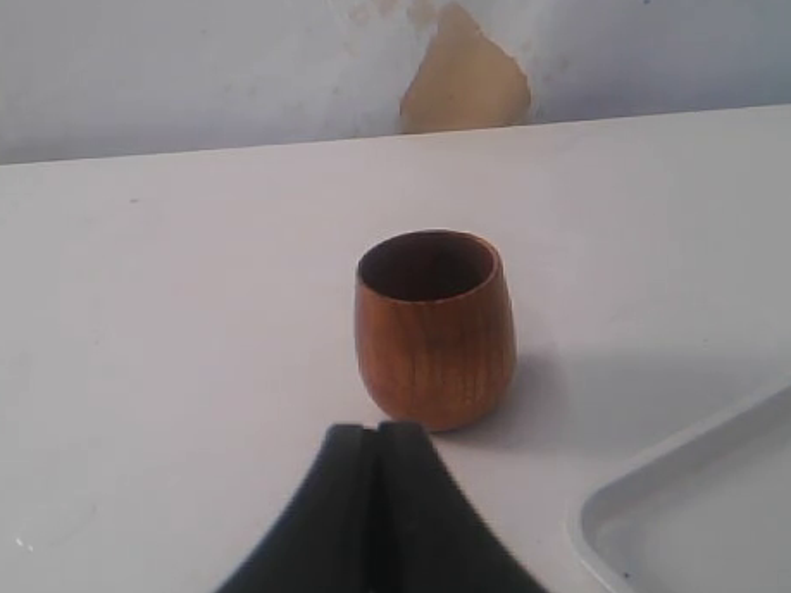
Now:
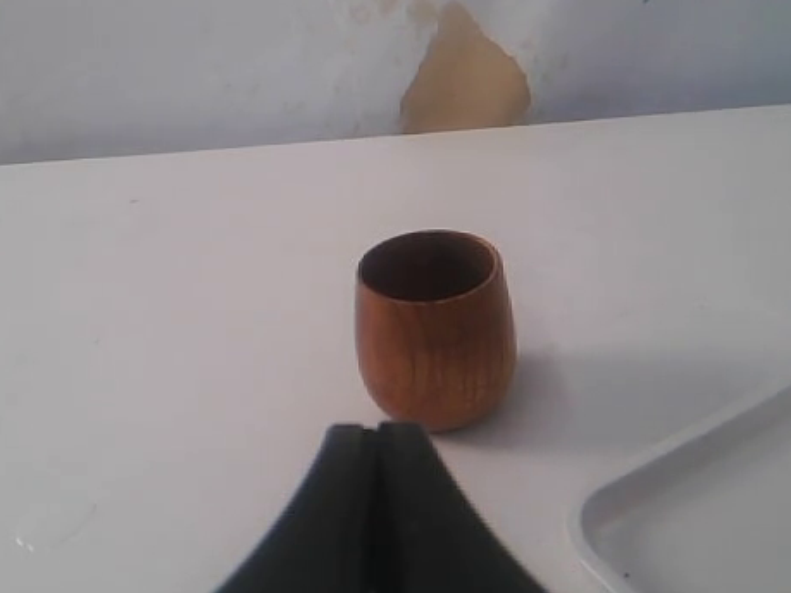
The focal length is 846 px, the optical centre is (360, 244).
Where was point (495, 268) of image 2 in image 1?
[495, 268]
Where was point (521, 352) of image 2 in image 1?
[520, 352]
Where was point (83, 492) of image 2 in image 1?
[82, 492]
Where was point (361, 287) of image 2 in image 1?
[360, 287]
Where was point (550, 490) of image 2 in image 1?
[550, 490]
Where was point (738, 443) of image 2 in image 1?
[738, 443]
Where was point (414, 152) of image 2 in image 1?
[414, 153]
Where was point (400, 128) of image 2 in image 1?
[400, 128]
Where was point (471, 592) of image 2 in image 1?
on the gripper
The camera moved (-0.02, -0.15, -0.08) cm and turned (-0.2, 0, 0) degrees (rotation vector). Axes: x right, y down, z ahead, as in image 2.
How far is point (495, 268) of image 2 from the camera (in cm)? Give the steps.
In image 1: (495, 268)
Lens distortion: small
Corrected for the turn = (495, 268) rotated by (0.2, 0, 0) degrees = (495, 265)
Parallax in y = 265 - 268 = -3 px, too small to triangulate
Depth by eye ≈ 37.4 cm
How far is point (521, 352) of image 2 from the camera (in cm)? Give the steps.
In image 1: (520, 352)
Lens distortion: small
Corrected for the turn = (520, 352) rotated by (0.2, 0, 0) degrees = (520, 349)
Parallax in y = 349 - 352 = -3 px, too small to triangulate
Depth by eye ≈ 44.2 cm
